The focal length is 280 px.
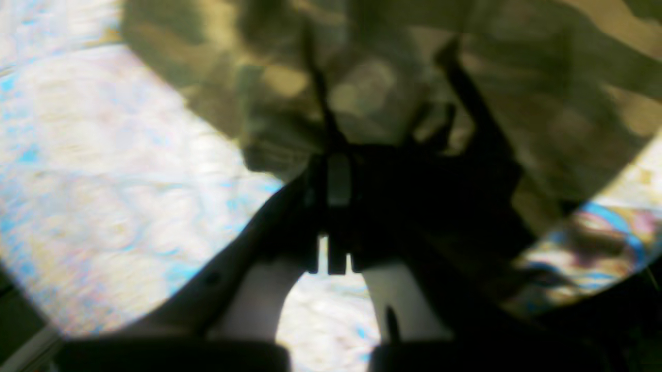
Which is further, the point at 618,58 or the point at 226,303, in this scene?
the point at 618,58

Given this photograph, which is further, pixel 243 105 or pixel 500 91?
pixel 243 105

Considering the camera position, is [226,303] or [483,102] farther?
[483,102]

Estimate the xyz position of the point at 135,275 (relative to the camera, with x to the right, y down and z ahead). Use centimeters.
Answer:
(-21.2, 9.2, 29.5)

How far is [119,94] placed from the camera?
20.3 centimetres

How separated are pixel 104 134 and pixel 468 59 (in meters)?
0.272

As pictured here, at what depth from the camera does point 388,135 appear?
13.6 cm

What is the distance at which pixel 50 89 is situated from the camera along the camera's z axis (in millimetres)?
230

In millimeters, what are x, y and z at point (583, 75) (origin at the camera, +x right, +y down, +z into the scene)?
(96, -44, 107)

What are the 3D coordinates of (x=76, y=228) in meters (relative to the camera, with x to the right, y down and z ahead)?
(-0.285, 0.043, 0.304)

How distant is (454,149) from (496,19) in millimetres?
52

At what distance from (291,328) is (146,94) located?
0.215m

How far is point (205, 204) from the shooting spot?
21.4 centimetres

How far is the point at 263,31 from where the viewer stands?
0.443 ft

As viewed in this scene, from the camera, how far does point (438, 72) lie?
0.383 feet

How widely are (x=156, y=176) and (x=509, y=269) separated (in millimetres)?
253

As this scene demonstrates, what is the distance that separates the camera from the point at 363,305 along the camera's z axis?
0.198 m

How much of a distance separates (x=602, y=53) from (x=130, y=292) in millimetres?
430

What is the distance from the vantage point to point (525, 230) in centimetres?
13.7

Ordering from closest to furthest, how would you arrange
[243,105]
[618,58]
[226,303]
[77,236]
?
[226,303], [618,58], [243,105], [77,236]

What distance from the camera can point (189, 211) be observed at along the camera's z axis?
22.4 cm

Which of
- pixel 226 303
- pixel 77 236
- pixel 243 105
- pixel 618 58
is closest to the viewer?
pixel 226 303

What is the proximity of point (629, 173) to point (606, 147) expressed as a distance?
0.015 meters
